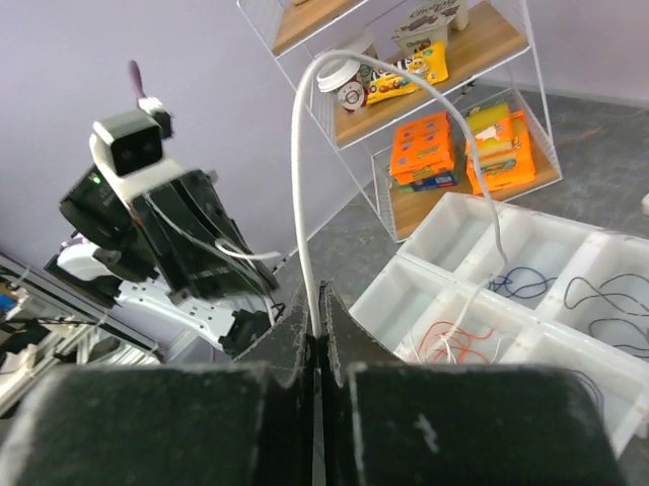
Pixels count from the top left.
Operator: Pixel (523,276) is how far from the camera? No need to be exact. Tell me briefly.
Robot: About 23 inches from the camera.
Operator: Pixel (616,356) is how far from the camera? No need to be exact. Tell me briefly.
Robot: About 16 inches from the camera.
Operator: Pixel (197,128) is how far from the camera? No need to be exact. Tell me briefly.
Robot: About 31 inches from the camera.
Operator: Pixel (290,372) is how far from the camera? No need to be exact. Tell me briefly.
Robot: About 3 inches from the camera.
